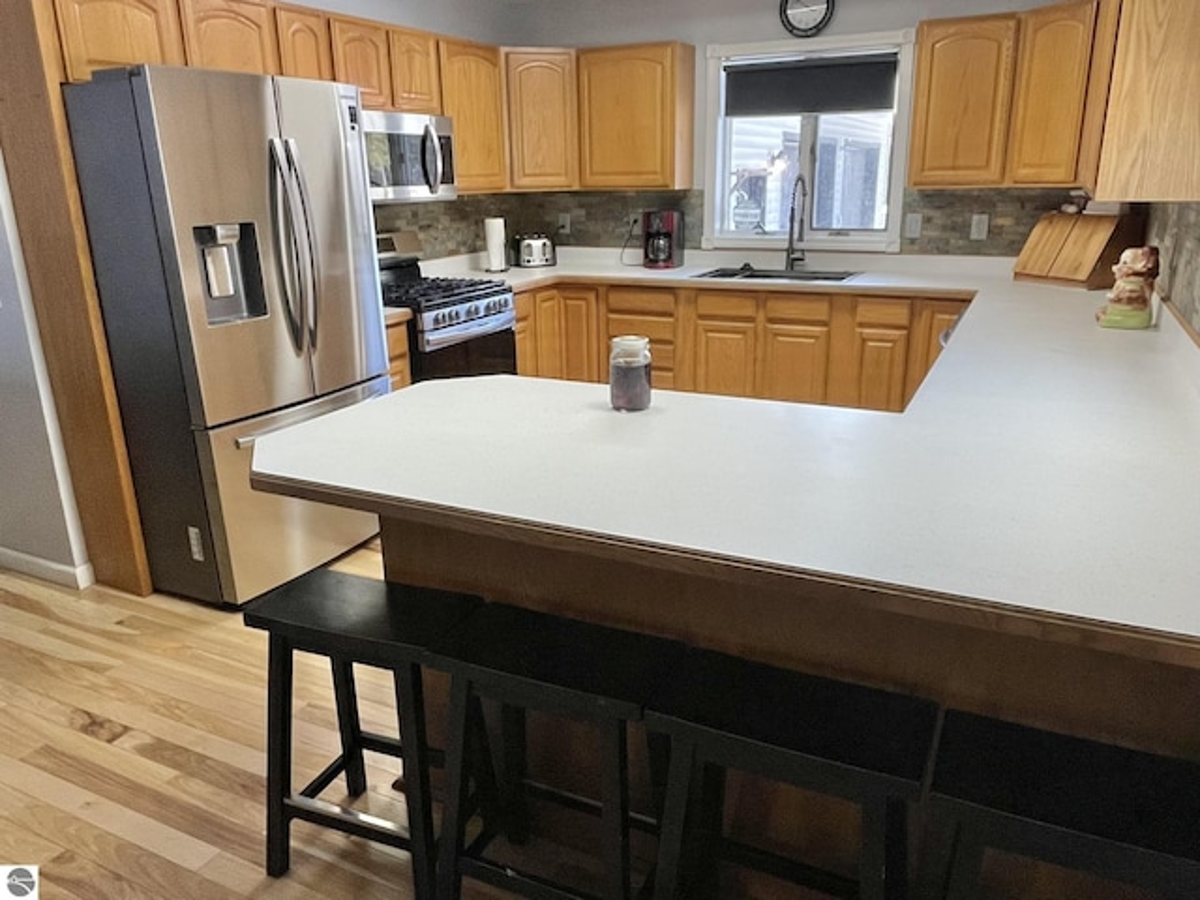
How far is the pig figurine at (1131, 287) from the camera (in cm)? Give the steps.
Opposite edges: (1128, 247), (1128, 329)
Real span: about 27.1 cm
Apparent span = 329 - 247 = 82 px
Focal length: about 870 px
Distance = focal length * real span / apparent span = 870 * 27.1 / 82 = 287.5 cm
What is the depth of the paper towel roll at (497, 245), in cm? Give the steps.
Opposite edges: (494, 216), (497, 273)
Real span: about 31.7 cm
Apparent span = sqrt((497 - 494)^2 + (273 - 216)^2) = 57 px
Distance = focal length * real span / apparent span = 870 * 31.7 / 57 = 483.8 cm
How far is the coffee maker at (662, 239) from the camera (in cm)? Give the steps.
Opposite edges: (662, 210), (662, 269)
Real span: about 33.2 cm
Apparent span = 269 - 210 = 59 px
Distance = focal length * real span / apparent span = 870 * 33.2 / 59 = 489.6 cm
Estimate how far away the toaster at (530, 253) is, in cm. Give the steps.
Opposite edges: (510, 251), (556, 251)
Real span: about 26.4 cm
Apparent span = 556 - 510 = 46 px
Distance = focal length * real span / apparent span = 870 * 26.4 / 46 = 499.3 cm
